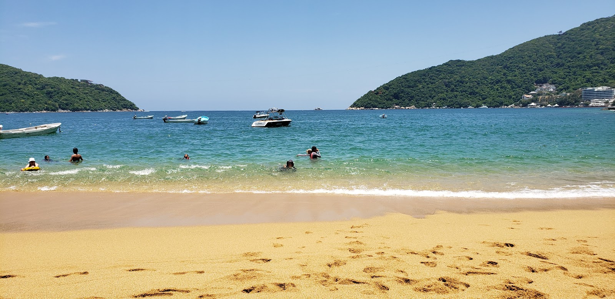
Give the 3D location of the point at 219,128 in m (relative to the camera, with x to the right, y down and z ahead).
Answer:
(-14.17, -3.37, 50.00)

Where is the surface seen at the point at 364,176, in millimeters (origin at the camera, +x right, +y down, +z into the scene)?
(2243, 1087, 12312)

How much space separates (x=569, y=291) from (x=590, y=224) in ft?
13.4

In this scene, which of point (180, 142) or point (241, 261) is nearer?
point (241, 261)

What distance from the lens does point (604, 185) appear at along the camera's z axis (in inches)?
407

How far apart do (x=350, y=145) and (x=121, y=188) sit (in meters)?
16.1

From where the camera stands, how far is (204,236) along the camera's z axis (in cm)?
601

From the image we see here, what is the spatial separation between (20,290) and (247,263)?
2737mm

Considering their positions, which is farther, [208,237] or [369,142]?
[369,142]

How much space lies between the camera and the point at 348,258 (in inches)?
184

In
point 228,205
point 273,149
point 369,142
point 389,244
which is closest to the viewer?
point 389,244

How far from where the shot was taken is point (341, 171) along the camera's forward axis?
43.9ft

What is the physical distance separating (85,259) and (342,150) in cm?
1678

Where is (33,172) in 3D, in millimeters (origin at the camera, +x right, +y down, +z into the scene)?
(-11863, 989, 13461)

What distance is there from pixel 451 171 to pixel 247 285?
11.4 metres

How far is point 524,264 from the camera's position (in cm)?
436

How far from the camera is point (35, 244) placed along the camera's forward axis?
18.6 ft

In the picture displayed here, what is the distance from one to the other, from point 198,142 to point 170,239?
71.8 ft

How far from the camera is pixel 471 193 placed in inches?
378

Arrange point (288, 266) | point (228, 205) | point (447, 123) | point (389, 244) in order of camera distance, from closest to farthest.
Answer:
point (288, 266) < point (389, 244) < point (228, 205) < point (447, 123)

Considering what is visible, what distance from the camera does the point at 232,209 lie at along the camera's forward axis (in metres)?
8.09

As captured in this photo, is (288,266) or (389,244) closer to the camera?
(288,266)

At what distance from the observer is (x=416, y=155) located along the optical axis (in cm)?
1739
